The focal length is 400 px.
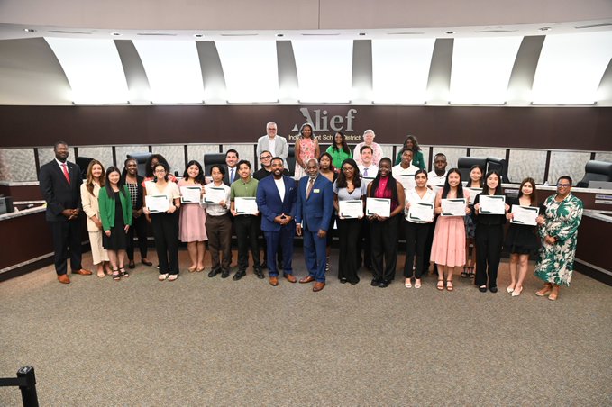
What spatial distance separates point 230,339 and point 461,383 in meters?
2.21

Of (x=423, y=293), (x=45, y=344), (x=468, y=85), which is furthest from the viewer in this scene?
(x=468, y=85)

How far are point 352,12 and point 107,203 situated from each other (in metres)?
5.08

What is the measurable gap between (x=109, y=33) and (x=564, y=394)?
8.43 m

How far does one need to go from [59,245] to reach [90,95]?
7.52 meters

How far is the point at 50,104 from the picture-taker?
430 inches

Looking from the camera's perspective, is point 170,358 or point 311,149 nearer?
point 170,358

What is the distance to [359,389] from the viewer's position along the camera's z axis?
3.33 metres

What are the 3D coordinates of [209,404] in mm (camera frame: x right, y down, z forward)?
(-762, 1592, 3152)

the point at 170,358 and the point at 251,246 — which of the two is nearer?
the point at 170,358

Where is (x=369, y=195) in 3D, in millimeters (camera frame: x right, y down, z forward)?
(845, -103, 5340)

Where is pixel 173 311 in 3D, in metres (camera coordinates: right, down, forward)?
(-1.56, 1.27, 4.70)

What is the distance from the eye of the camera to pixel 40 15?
6.78 meters

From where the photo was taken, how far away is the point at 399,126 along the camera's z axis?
1148 cm

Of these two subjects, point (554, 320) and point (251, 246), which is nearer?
point (554, 320)

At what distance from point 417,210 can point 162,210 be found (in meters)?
3.39

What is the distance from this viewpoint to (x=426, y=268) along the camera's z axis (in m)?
5.90

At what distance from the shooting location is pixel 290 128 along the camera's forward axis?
11672 millimetres

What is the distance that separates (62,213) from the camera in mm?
5465

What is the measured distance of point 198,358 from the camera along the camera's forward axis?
375cm

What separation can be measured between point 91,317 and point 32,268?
6.96 ft

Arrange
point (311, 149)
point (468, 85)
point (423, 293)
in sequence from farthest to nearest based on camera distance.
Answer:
point (468, 85)
point (311, 149)
point (423, 293)

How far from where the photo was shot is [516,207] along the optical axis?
4996 mm
